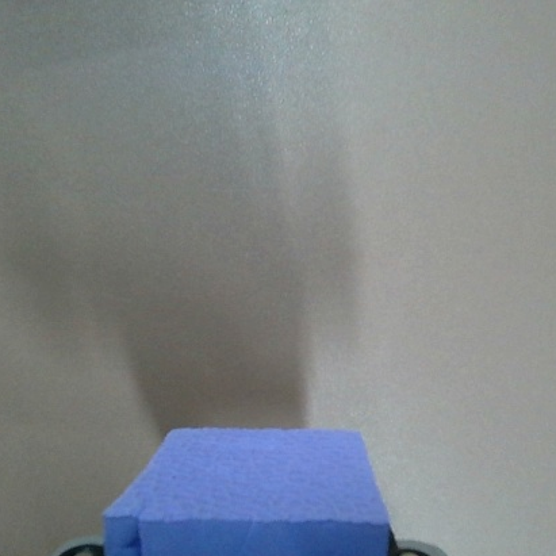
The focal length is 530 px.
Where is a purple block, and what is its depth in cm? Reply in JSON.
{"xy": [249, 535], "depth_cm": 10.6}
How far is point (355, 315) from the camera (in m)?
0.22
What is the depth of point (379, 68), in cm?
20.6
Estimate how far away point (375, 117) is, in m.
0.21
